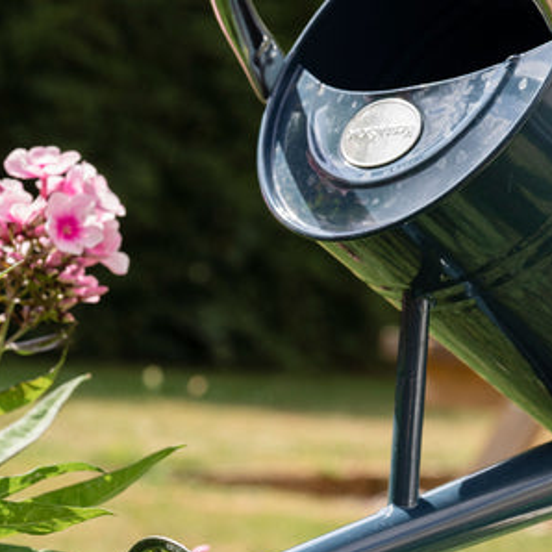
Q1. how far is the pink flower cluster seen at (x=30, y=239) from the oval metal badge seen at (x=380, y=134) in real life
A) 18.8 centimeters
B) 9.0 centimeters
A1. A) 18.8 centimeters

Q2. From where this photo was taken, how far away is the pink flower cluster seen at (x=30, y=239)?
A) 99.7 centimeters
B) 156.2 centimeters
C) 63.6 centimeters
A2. A) 99.7 centimeters

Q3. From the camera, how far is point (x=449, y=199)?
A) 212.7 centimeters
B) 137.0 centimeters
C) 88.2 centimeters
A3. C) 88.2 centimeters

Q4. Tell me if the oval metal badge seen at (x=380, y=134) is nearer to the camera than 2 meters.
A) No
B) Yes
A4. B) Yes

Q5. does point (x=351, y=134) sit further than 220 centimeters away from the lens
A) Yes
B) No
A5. B) No

